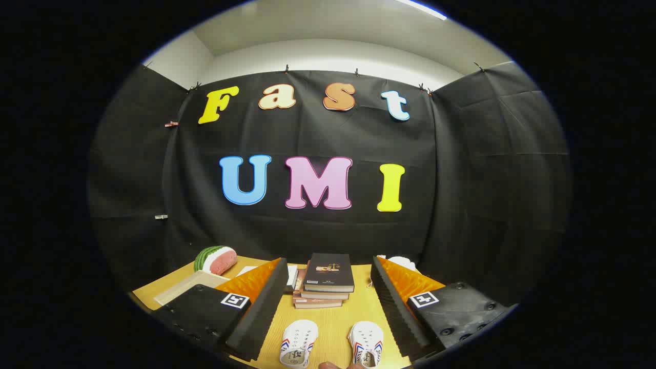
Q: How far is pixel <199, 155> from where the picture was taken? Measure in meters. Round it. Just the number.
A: 0.85
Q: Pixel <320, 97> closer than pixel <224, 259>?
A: no
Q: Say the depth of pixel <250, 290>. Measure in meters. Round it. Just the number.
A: 0.08
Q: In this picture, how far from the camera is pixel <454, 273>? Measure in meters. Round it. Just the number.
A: 0.75
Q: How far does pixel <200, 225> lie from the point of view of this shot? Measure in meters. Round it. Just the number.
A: 0.87
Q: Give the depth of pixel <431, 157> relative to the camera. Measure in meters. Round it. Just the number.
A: 1.02
